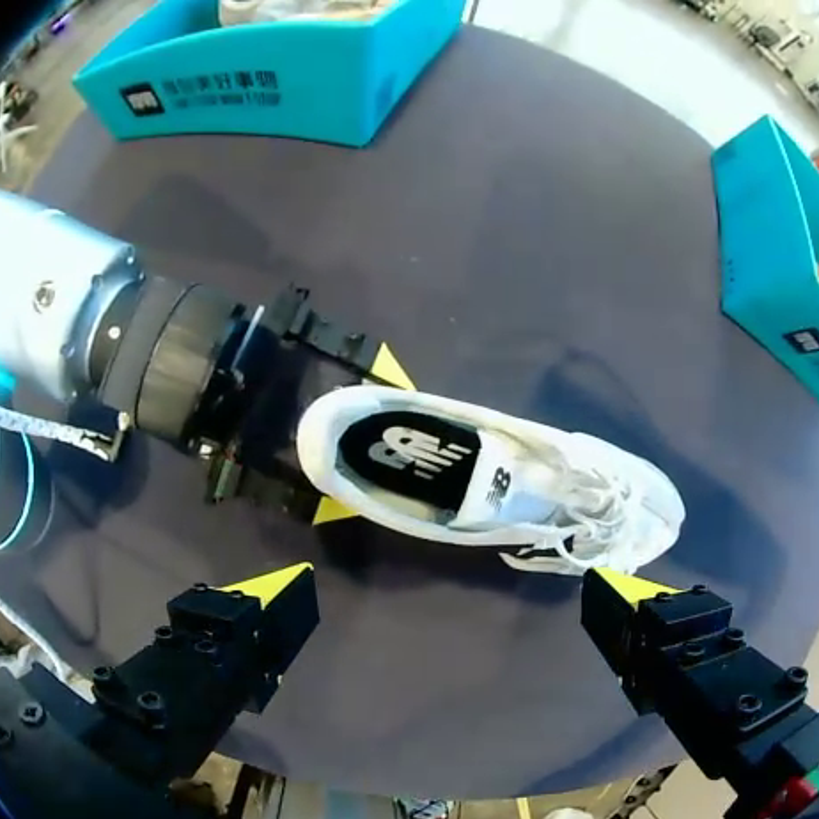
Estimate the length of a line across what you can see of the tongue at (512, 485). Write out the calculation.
Actual span ≈ 4.1 cm
Edge pixels: (499, 526), (524, 450)
Span in the image = √((524 - 499)² + (526 - 450)²) = 80 px
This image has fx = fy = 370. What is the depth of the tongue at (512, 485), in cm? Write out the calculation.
Distance = focal length × actual span / span in the image = 370 × 4.1 / 80 = 19.0 cm
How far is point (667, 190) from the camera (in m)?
0.317
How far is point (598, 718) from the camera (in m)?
0.313
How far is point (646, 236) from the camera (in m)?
0.309
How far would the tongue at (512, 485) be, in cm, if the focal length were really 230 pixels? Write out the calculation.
Distance = focal length × actual span / span in the image = 230 × 4.1 / 80 = 11.8 cm
